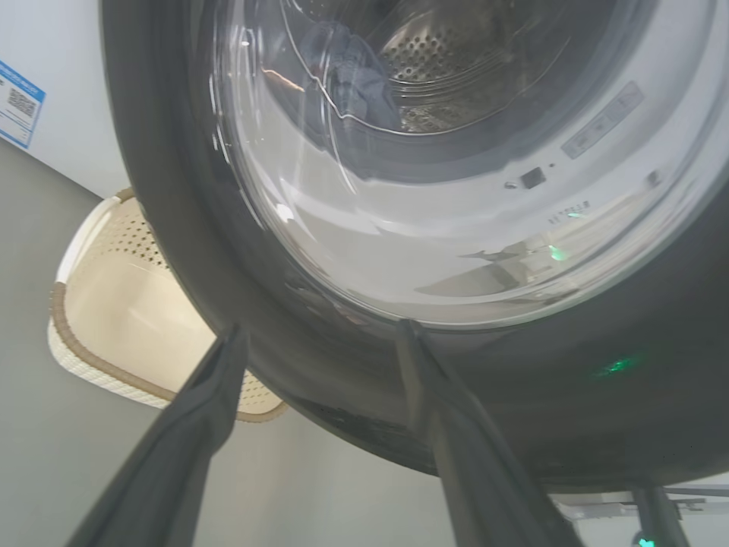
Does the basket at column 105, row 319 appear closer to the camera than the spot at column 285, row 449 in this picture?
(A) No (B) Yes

(B) Yes

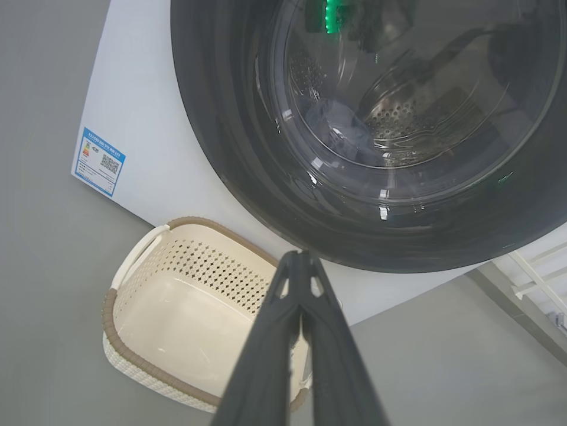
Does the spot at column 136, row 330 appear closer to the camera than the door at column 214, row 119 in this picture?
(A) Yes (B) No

(B) No

